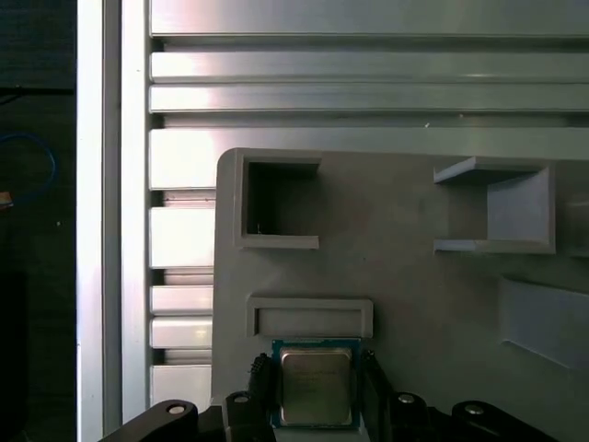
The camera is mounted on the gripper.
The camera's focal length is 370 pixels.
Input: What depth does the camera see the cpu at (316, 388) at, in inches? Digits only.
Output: 5.7
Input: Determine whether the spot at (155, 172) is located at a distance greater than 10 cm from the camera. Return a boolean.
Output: True
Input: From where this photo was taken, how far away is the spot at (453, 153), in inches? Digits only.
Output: 7.4
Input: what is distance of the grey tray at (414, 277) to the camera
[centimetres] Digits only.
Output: 18.0
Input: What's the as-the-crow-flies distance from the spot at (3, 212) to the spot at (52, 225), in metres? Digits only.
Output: 0.148
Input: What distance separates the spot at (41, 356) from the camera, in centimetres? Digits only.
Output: 101.3
